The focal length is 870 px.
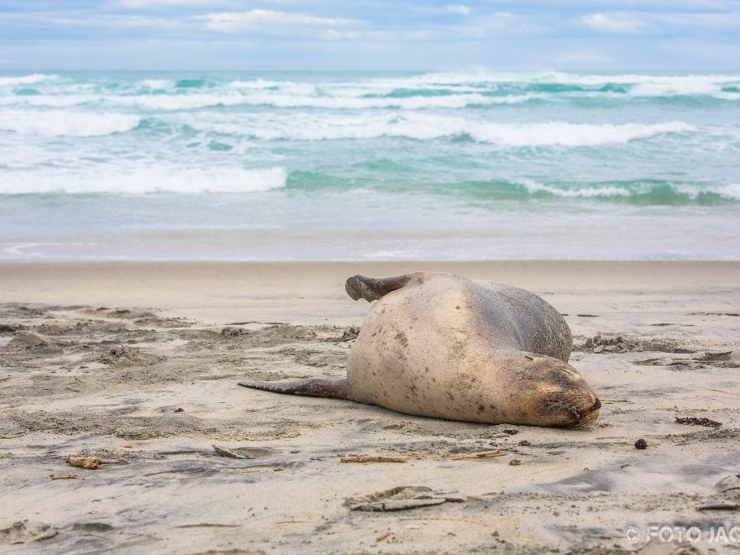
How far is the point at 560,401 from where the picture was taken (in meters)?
3.91

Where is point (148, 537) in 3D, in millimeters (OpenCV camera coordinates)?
(-697, 817, 2733)

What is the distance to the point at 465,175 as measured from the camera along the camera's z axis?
17.5 meters

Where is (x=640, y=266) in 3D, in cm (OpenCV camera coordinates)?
(310, -13, 995)

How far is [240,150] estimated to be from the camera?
2077cm

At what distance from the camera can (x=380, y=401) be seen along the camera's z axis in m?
4.54

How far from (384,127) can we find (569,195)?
11256 millimetres

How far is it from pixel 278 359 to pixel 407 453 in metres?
2.22

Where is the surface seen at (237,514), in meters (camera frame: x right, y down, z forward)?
(-0.44, 0.80, 2.92)

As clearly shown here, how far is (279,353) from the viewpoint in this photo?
590 centimetres

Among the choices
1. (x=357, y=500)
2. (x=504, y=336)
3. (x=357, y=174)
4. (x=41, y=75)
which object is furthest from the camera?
(x=41, y=75)

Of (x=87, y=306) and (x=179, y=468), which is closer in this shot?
(x=179, y=468)

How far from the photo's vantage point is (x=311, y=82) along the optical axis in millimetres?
53002

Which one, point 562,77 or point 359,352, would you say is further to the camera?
point 562,77

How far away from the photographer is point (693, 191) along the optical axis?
1558cm

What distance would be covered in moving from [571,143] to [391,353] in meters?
19.9

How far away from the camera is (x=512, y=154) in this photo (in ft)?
68.8

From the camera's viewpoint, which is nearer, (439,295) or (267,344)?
(439,295)

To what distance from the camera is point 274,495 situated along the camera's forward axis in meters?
3.11

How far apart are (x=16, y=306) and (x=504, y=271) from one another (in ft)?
16.3

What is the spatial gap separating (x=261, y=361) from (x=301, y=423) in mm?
1521

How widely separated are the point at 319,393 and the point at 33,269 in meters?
5.77

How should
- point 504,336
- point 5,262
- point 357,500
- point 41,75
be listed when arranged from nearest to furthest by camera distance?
point 357,500, point 504,336, point 5,262, point 41,75
